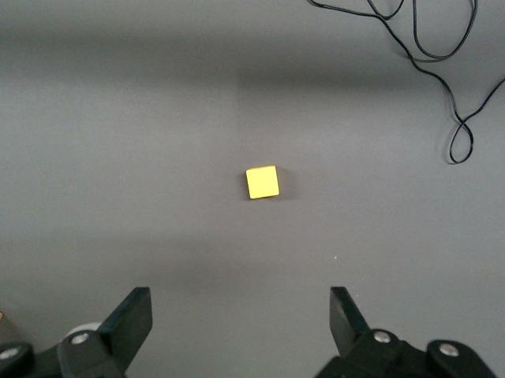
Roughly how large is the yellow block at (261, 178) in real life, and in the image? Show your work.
Actual size ≈ 5.1 cm
Endpoints: (260, 167), (264, 197)
Size in the image = √((264 − 260)² + (197 − 167)²) = 30 px
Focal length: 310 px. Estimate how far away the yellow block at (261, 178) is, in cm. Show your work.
Depth = focal length × actual size / size in the image = 310 × 5.1 / 30 = 52.7 cm
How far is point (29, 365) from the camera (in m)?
0.098
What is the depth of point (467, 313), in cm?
57.5
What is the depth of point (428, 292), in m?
0.576
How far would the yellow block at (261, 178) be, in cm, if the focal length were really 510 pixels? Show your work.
Depth = focal length × actual size / size in the image = 510 × 5.1 / 30 = 86.7 cm
